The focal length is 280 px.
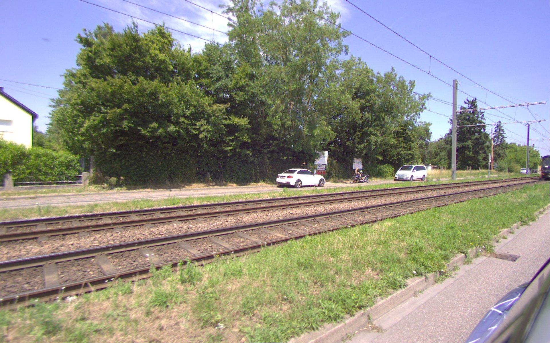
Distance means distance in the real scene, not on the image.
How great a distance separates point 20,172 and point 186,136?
27.4 ft

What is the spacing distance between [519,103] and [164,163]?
3234 centimetres

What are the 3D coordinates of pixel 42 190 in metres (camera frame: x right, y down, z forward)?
(-11.39, 1.08, 14.16)

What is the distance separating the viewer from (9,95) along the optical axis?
34.6 metres

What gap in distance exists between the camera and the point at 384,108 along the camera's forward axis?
30998mm

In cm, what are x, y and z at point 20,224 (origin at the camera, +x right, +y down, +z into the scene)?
(-619, 134, 701)

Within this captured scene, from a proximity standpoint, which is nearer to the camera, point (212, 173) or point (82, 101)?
point (82, 101)

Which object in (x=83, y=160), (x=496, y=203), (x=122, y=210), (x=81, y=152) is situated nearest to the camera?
(x=122, y=210)

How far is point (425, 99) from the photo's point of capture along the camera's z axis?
3681 cm

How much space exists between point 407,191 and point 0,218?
18085mm

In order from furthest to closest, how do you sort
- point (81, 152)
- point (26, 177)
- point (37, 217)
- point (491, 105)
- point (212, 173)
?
point (491, 105), point (212, 173), point (81, 152), point (26, 177), point (37, 217)

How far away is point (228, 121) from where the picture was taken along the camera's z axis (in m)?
19.9

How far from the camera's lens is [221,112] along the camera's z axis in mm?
17792

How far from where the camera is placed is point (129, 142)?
682 inches

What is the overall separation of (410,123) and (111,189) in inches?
1404

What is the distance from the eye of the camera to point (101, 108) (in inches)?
648

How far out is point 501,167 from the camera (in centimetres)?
7768

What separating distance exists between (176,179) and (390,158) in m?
28.8

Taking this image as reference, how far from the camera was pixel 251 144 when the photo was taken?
23.2 meters

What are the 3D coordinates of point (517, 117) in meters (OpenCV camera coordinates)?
(20.48, -4.09, 23.68)

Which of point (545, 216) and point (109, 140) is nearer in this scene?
point (545, 216)

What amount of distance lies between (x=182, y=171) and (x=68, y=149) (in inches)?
301

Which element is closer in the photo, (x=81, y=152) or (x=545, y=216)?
(x=545, y=216)
